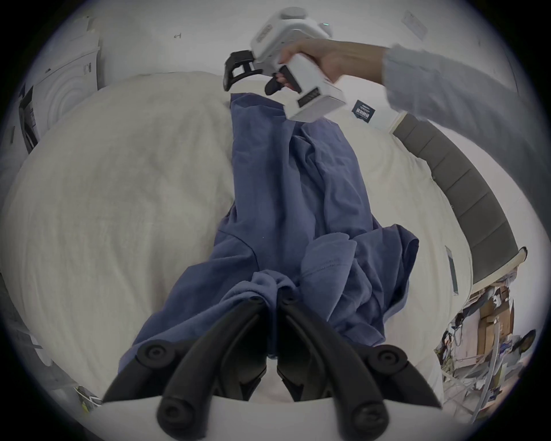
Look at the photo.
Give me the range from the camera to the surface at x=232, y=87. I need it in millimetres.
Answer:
449 mm
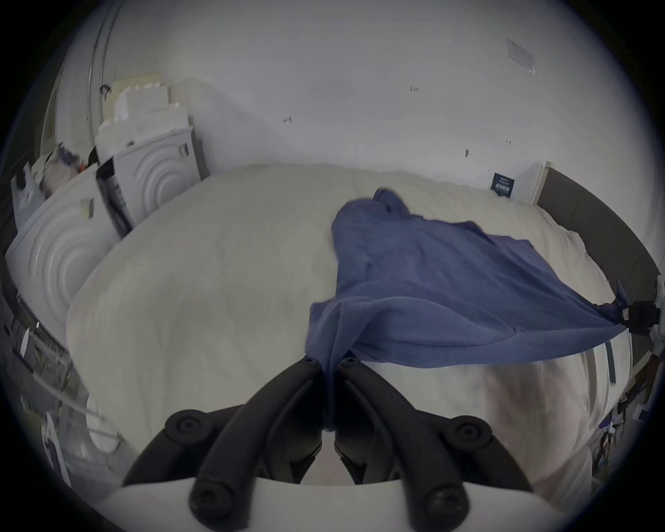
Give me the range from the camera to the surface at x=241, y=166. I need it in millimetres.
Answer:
1025 mm
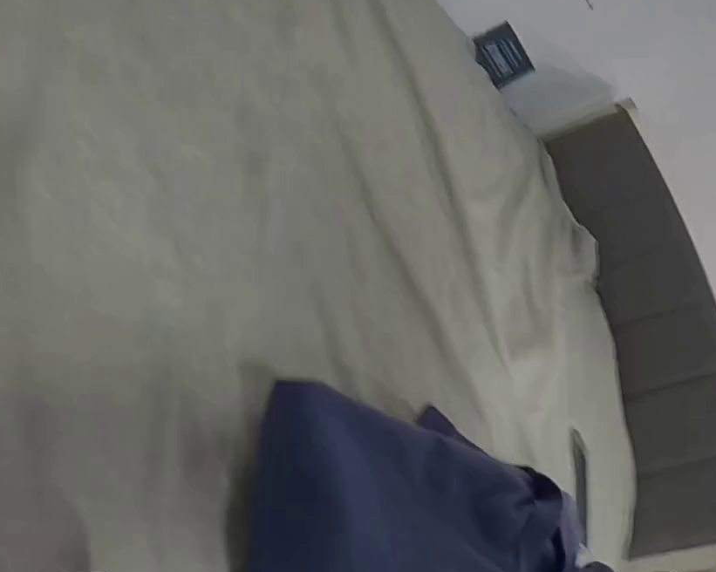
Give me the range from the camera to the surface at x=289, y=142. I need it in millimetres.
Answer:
249 mm
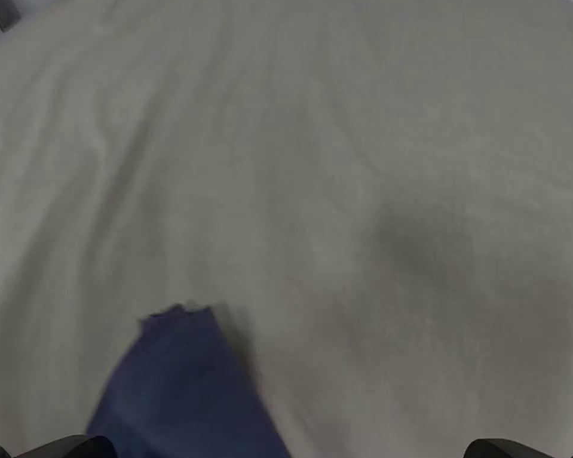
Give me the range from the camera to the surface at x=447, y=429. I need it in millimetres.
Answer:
104 mm
